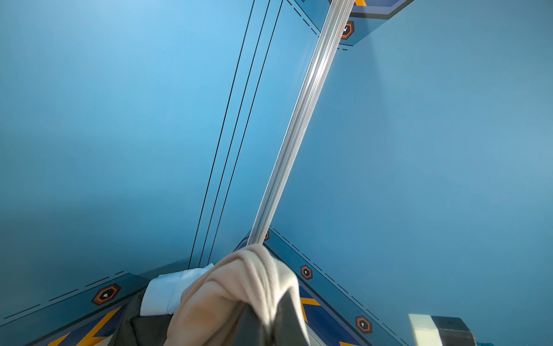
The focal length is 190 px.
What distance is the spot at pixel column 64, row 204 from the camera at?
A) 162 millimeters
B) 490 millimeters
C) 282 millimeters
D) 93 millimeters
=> C)
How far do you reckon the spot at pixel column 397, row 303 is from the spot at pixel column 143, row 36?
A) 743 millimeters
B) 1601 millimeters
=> A)
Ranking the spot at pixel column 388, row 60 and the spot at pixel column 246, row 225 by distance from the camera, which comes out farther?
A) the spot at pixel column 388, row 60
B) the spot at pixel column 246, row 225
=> B)
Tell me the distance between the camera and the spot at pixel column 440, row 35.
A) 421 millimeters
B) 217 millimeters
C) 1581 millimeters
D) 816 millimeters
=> A)
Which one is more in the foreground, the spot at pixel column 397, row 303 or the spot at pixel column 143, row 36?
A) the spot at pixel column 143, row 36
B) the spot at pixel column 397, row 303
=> A)
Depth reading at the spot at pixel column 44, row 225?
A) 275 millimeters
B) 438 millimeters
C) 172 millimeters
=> A)
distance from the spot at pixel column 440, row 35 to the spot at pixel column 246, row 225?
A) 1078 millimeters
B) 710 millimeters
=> B)
